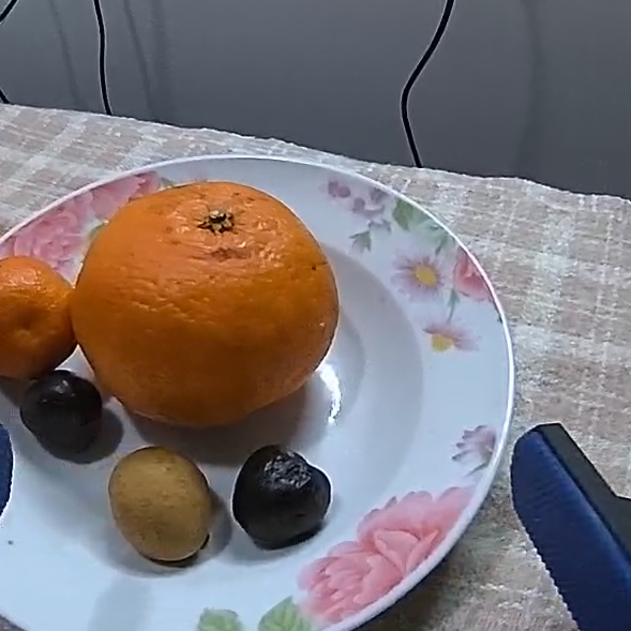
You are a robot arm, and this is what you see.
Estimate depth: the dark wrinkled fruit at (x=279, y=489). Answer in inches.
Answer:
6.1
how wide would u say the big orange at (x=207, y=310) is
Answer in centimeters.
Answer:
6.9
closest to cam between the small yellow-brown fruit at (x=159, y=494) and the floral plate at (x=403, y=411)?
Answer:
small yellow-brown fruit
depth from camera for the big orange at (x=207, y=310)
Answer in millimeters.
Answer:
160
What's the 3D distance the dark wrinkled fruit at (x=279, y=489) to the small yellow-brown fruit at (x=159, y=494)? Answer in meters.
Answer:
0.029
